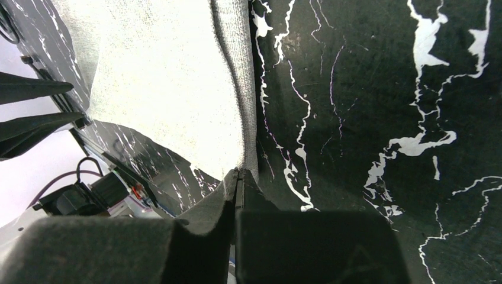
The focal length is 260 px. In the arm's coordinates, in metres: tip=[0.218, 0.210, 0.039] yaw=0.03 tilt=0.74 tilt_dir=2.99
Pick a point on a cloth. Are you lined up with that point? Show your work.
Cloth: at (163, 49)
Where the gripper would land if it went straight down: (267, 150)
Error right in the image: about -0.084 m
Error up in the image: about 0.045 m
Image right, in the arm's axes = (cos(yaw), sin(yaw)) = (cos(0.03), sin(0.03)) = (1.000, 0.030)
Image up, in the arm's axes = (-sin(yaw), cos(yaw)) = (-0.030, 1.000)
Move = error right * image right + error up * image up = -0.084 * (1.000, 0.030) + 0.045 * (-0.030, 1.000) = (-0.085, 0.042) m
Goal = tip + move = (0.218, 0.210) + (-0.085, 0.042) = (0.133, 0.252) m
Length of the move = sqrt((-0.085)^2 + 0.042^2) = 0.095 m
Lined up (within 0.02 m)? 0.095 >= 0.02, so no
